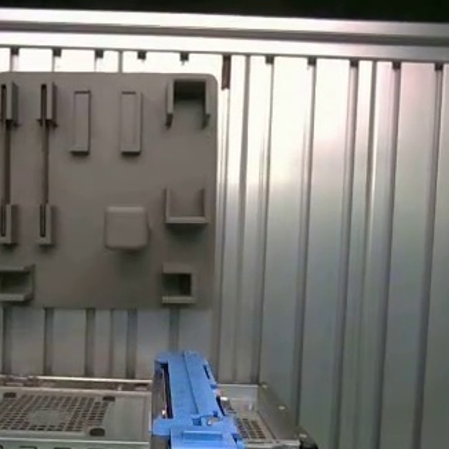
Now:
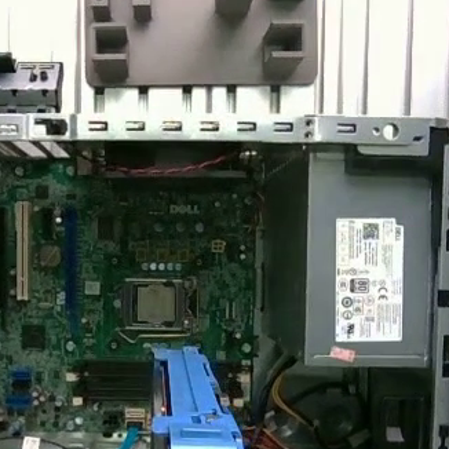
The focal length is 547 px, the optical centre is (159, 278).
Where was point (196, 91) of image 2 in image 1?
[99, 314]
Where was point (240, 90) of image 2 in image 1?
[141, 314]
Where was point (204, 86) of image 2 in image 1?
[107, 309]
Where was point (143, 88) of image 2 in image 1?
[49, 309]
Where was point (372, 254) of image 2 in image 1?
out of view
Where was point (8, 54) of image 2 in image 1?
out of view
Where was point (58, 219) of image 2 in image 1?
out of view
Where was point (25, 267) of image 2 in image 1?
out of view
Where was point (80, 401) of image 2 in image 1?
out of view
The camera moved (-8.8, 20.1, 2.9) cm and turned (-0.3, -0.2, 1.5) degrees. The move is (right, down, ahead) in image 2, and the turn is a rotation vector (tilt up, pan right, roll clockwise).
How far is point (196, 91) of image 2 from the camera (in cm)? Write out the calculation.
In image 1: (99, 314)
Lens distortion: small
Corrected for the turn = (99, 314) rotated by (0.3, 0.2, -1.5) degrees = (102, 313)
Shift in y = 313 - 91 = 222 px
Pixels from centre = 313 - 278 = 35 px
Depth = (focal length · move down - pixels from centre · move ahead) / shift = (547 · 20.1 - 35 · 2.9) / 222 = (10994.7 - 101.5) / 222 = 10893.2 / 222 = 49.1 cm
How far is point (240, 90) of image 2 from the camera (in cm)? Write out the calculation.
In image 1: (141, 314)
Lens distortion: small
Corrected for the turn = (141, 314) rotated by (0.3, 0.2, -1.5) degrees = (144, 312)
Shift in y = 312 - 90 = 222 px
Pixels from centre = 312 - 278 = 34 px
Depth = (focal length · move down - pixels from centre · move ahead) / shift = (547 · 20.1 - 34 · 2.9) / 222 = (10994.7 - 98.6) / 222 = 10896.1 / 222 = 49.1 cm
